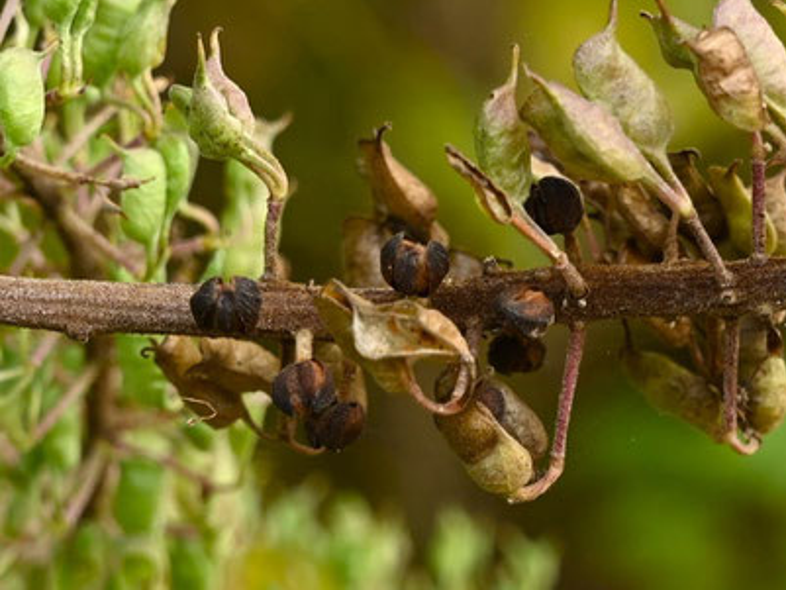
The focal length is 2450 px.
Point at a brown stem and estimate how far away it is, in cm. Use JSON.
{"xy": [559, 418], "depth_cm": 14.2}
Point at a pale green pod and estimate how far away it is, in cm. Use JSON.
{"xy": [626, 91], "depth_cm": 14.4}
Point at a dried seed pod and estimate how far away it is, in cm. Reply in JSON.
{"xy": [226, 304], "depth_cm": 14.1}
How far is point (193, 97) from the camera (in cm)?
14.2
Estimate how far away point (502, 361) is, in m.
0.150
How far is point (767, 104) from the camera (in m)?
0.142
